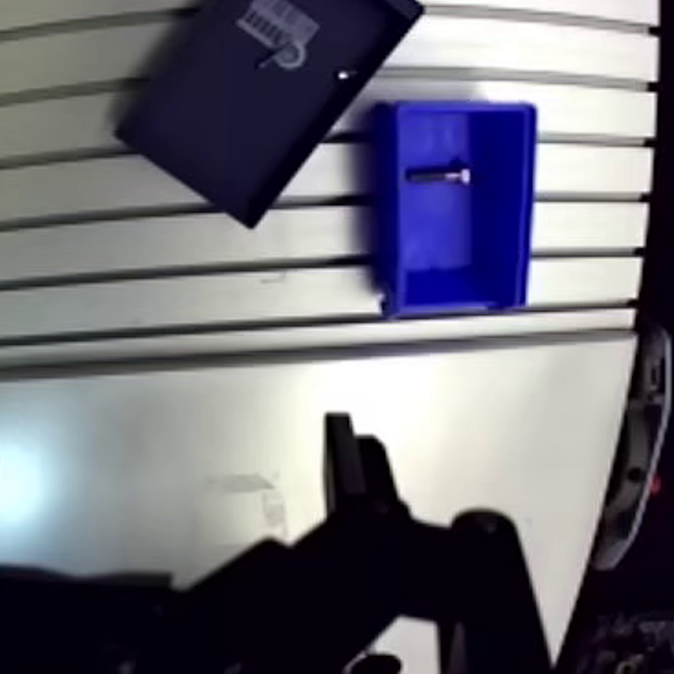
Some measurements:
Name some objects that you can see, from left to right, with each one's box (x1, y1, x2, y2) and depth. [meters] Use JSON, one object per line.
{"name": "blue plastic bin", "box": [373, 101, 536, 316], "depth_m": 0.557}
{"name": "metal bolt", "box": [406, 165, 470, 185], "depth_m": 0.527}

